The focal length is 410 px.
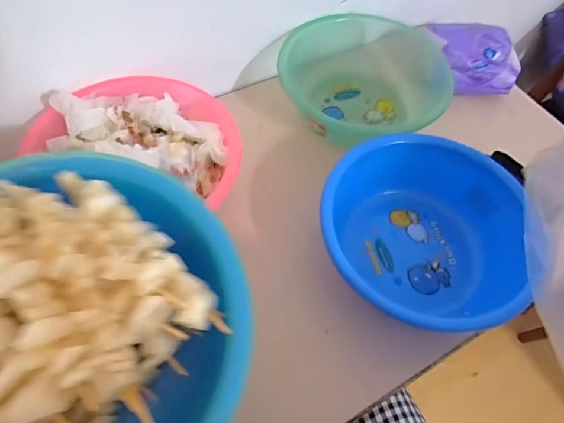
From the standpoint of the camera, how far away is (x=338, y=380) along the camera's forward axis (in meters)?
0.405

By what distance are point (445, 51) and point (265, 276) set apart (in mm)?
403

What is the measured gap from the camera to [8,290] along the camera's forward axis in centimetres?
22.0

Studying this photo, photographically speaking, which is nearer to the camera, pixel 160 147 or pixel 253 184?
pixel 160 147

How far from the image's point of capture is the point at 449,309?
1.463 ft

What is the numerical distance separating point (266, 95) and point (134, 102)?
208 mm

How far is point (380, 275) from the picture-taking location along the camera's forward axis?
0.459 metres

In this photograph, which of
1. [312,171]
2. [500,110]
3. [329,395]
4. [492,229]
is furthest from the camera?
[500,110]

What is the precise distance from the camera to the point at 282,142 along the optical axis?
21.80 inches

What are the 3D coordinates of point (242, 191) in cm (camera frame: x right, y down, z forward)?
(-4.9, -2.5, 52.0)

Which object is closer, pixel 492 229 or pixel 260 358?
pixel 260 358

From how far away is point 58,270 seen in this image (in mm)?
220

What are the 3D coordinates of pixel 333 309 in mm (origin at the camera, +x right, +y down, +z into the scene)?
(55, 104, 439)

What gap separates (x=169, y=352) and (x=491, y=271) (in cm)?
36.0

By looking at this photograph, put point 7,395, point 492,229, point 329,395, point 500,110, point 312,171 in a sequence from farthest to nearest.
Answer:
point 500,110, point 312,171, point 492,229, point 329,395, point 7,395

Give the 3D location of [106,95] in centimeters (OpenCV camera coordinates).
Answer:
(-20.7, -13.7, 48.6)

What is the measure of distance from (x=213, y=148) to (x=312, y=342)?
23.6 cm

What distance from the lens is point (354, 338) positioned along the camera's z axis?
424 millimetres

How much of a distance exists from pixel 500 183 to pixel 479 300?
13.1 cm

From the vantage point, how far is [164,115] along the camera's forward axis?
1.512 feet

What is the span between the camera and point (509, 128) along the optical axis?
0.614 meters

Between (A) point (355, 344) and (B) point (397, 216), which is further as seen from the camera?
(B) point (397, 216)
